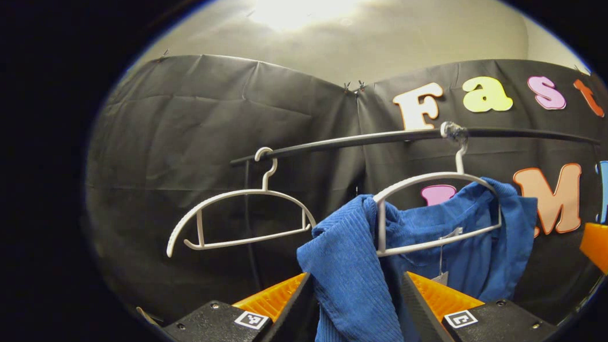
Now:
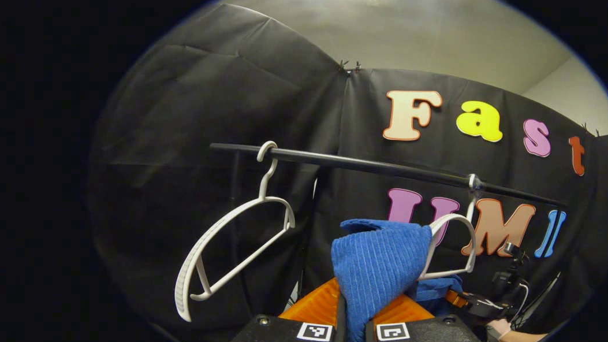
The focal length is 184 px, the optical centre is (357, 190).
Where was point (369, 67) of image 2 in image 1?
[371, 82]
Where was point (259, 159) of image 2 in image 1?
[256, 159]
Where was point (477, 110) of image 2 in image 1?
[479, 86]
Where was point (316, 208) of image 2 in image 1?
hidden
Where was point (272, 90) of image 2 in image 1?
[285, 122]
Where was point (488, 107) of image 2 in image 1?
[487, 79]
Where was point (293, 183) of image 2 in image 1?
[328, 202]
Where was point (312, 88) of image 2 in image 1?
[323, 114]
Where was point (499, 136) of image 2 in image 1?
[510, 102]
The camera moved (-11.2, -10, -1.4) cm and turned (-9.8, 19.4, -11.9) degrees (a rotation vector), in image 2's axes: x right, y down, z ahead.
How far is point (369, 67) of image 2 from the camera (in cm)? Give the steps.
In image 1: (371, 82)
Lens distortion: too large to triangulate
Estimated depth: about 84.4 cm
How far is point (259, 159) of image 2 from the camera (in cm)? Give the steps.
In image 1: (256, 159)
Lens distortion: too large to triangulate
Estimated depth: about 20.6 cm
